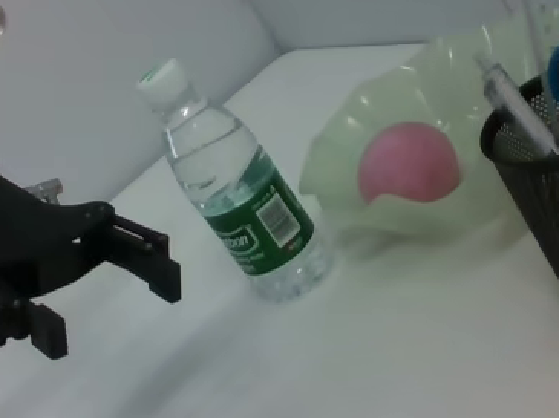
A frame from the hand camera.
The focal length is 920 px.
Q: Depth to the point at (57, 137), please.
A: 984 millimeters
Q: how far between the point at (204, 348) and the point at (166, 94)
A: 184 millimeters
Q: How far is the point at (331, 261) from me, looking through this camera?
A: 638 millimeters
Q: Depth to the point at (477, 365), please.
A: 480 millimeters
